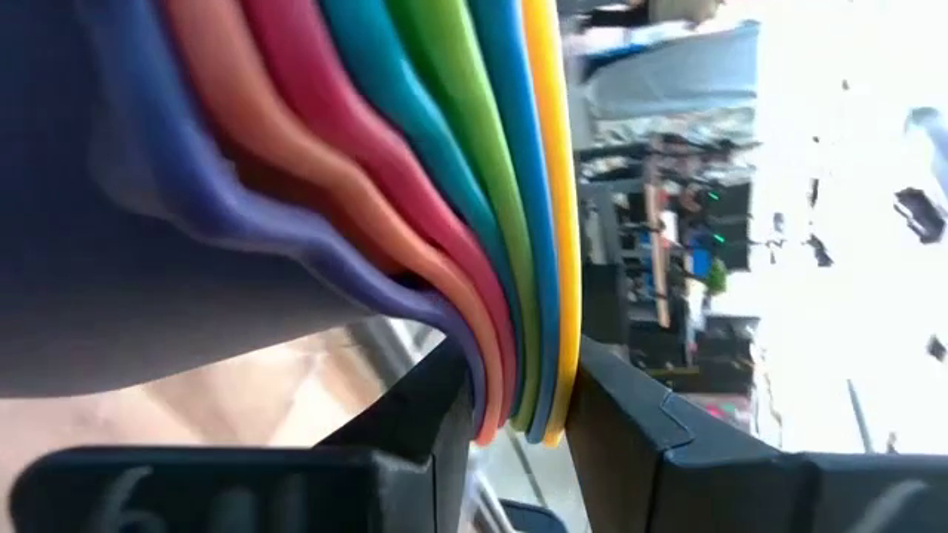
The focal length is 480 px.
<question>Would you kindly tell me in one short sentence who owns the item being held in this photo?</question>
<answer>I'm sorry, but the photo doesn't show who owns it.</answer>
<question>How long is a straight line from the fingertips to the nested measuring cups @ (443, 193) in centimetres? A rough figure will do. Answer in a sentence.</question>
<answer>Distance from the claw tips to the nested measuring cups @ (443, 193) is estimated at 5 cm.</answer>
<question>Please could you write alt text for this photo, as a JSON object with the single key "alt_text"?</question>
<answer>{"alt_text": "A black gripper holds a nested stack of rainbow-coloured, curved pieces in front of a blurry, cluttered room."}</answer>
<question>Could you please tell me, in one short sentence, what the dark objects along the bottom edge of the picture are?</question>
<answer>They are the black fingers of a gripper.</answer>
